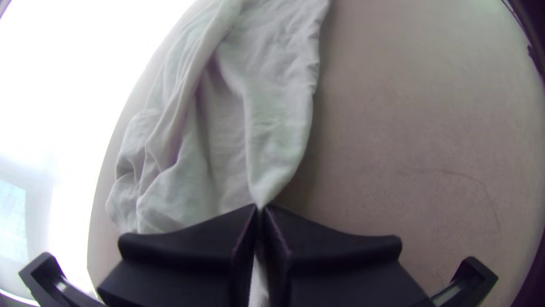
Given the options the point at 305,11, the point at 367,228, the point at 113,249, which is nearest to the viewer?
the point at 367,228

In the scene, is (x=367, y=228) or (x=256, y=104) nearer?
(x=367, y=228)

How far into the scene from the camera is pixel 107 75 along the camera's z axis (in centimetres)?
39.9

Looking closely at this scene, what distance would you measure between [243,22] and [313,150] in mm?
189

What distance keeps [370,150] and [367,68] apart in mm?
62

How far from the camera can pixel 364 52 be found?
117mm

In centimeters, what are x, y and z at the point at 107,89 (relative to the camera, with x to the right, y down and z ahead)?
(-43.4, -19.5, 41.3)

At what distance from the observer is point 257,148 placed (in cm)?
12.0

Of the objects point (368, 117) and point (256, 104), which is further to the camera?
point (256, 104)

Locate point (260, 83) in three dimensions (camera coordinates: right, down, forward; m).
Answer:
(0.002, -0.058, 0.146)

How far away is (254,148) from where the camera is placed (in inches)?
4.71

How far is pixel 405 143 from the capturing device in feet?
0.292

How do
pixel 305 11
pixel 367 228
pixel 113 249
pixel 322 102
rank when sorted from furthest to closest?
pixel 113 249 > pixel 305 11 > pixel 322 102 > pixel 367 228

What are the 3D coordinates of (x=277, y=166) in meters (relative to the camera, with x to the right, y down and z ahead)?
(0.011, 0.005, 0.114)

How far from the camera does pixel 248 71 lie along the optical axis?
0.157 metres

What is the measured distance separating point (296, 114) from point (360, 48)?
0.257 ft

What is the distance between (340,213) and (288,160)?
0.141 feet

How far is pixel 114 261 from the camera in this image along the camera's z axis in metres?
0.209

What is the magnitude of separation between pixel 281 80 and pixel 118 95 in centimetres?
53.0

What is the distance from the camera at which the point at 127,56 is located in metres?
0.429

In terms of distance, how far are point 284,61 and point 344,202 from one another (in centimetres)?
11.6

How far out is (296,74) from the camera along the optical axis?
0.134m

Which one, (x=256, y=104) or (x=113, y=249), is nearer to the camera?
(x=256, y=104)
